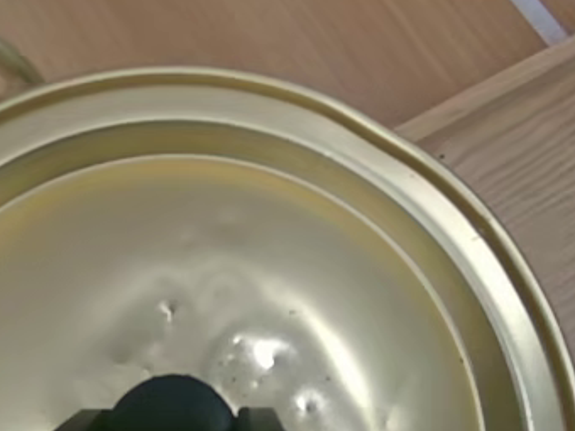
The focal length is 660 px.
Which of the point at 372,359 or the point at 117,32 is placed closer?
the point at 372,359

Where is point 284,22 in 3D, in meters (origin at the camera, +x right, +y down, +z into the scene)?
(-0.001, -0.078, 0.275)

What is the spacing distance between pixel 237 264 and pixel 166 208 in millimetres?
20

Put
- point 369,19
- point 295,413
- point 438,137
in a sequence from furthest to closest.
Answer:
point 369,19 > point 438,137 > point 295,413

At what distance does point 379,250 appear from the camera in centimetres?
14.6

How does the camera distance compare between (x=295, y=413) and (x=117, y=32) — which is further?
(x=117, y=32)

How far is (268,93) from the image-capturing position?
151 mm

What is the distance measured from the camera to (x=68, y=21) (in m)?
0.26

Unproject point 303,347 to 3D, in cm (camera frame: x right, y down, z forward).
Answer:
(0.3, 2.8, 13.8)

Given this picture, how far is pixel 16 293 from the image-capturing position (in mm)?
137

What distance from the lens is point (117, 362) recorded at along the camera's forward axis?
0.442ft

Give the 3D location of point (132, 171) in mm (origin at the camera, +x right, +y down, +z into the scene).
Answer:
(-35, -10, 147)

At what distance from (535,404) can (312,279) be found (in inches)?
2.07

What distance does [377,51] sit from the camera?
0.28 meters

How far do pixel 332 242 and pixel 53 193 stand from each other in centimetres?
6.3

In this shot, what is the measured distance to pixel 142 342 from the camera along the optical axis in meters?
0.14

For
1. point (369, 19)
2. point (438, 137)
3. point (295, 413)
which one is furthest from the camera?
point (369, 19)

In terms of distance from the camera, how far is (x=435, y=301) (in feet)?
0.47

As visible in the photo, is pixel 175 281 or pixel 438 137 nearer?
pixel 175 281

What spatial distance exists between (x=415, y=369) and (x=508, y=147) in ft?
0.48

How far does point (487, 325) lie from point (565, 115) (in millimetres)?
161

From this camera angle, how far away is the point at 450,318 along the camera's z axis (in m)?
0.14
